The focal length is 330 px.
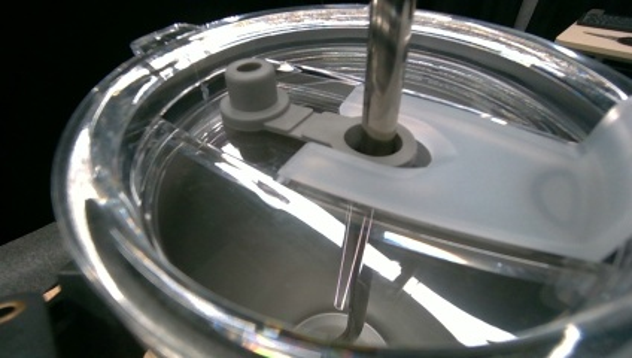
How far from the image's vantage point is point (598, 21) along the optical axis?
128.8 centimetres

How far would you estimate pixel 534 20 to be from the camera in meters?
1.707

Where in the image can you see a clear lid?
(313, 149)

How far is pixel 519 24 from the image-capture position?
1.758m

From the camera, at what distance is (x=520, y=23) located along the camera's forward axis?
1.751 m

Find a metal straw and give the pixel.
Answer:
(388,67)
